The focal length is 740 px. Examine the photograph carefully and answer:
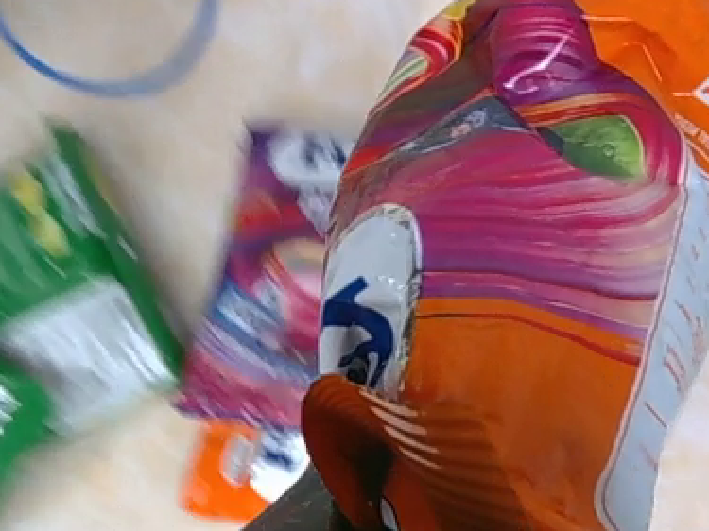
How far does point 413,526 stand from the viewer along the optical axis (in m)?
0.085

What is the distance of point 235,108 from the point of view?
1.306ft

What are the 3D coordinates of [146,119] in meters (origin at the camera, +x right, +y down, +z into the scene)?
(-0.107, -0.075, 0.400)

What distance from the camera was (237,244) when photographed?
0.362 meters

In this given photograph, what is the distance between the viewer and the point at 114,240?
370 millimetres

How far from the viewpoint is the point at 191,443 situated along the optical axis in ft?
1.266

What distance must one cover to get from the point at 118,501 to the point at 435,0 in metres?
0.310

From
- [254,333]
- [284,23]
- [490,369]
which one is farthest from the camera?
[284,23]

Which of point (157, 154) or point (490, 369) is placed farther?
point (157, 154)

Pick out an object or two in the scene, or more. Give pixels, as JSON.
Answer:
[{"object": "orange snack", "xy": [556, 244]}]

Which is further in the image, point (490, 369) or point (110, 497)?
point (110, 497)

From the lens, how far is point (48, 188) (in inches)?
14.53

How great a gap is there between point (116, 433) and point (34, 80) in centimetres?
18.9

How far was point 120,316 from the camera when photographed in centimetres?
36.7

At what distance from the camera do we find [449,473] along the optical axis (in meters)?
0.083

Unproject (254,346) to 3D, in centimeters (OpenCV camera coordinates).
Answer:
(-4.8, 3.9, 35.8)

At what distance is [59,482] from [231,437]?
0.314 feet

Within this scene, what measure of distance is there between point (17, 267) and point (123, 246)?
1.94 inches
